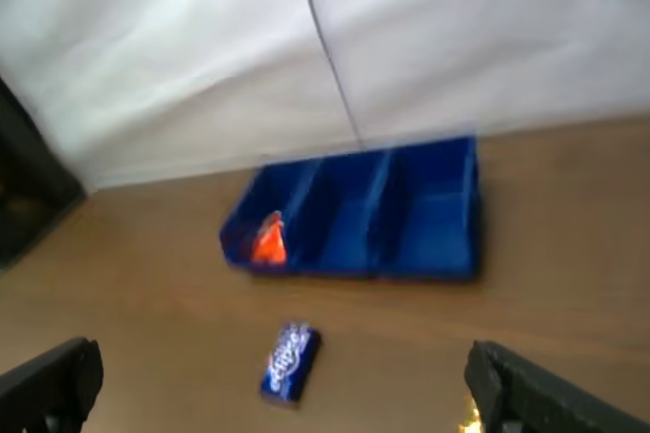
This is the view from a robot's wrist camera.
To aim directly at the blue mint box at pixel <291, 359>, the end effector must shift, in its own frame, down.
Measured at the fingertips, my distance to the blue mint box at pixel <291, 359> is 30.2 centimetres.
